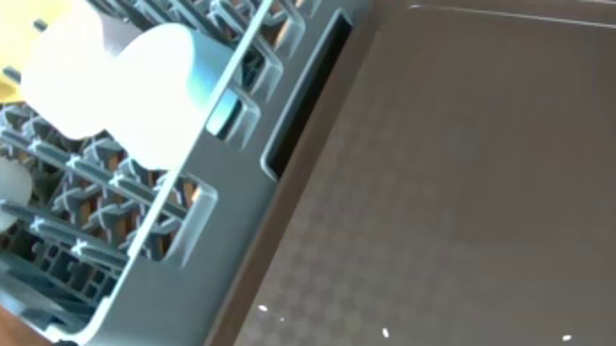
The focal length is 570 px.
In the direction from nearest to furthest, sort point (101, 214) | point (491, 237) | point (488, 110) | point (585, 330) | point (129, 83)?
point (585, 330) → point (491, 237) → point (488, 110) → point (129, 83) → point (101, 214)

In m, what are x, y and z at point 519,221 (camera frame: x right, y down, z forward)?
(0.141, 0.032, 0.368)

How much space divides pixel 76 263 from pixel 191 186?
167mm

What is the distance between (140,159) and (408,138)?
0.204 metres

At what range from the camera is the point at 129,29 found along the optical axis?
0.516m

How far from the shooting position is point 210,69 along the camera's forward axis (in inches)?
16.95

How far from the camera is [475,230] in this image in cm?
37.9

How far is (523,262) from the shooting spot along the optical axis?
35.7cm

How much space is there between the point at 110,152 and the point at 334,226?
245 millimetres

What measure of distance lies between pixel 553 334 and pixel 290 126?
0.246 metres

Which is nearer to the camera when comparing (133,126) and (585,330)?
(585,330)

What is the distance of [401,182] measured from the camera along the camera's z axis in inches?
16.49

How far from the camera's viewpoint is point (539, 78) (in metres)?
0.403

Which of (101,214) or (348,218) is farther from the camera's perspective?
(101,214)

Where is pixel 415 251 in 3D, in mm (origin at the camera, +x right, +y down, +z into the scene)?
(76, 55, 393)

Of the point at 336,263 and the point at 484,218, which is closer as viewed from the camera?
the point at 484,218

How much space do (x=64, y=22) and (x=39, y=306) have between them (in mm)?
251

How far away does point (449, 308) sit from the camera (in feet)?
1.203

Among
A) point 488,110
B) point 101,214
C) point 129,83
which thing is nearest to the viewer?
point 488,110

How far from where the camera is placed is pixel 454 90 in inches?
16.94

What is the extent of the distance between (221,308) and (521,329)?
216mm

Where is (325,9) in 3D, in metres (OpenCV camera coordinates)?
(0.015, -0.131, 0.462)

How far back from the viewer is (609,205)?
1.134ft
